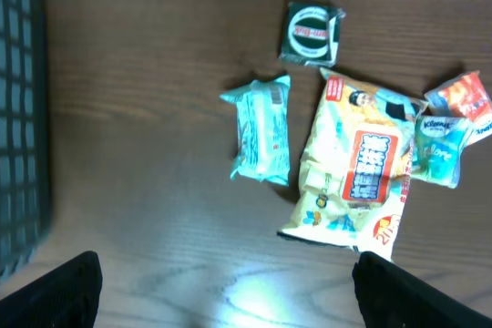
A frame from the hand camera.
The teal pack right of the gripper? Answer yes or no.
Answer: Yes.
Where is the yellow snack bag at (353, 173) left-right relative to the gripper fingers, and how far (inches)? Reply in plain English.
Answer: Laterally, the yellow snack bag lies away from the gripper tips by 5.6 inches to the right.
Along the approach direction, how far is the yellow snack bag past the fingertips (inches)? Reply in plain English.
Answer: The remaining forward travel before the fingers are even with the yellow snack bag is 8.7 inches.
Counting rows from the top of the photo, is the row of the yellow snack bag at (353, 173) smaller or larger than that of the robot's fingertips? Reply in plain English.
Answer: The row number is smaller for the yellow snack bag at (353, 173).
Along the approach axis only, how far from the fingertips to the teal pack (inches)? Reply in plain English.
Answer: Ignoring sideways offset, the teal pack is ahead of the fingertips along the tool axis by 9.3 inches.
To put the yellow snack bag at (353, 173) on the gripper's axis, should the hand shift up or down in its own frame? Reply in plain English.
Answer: For pointing at the yellow snack bag at (353, 173), the required vertical shift in the gripper's own frame is down.
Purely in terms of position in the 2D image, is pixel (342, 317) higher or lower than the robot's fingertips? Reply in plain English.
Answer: In the 2D image, pixel (342, 317) appears lower than the robot's fingertips.
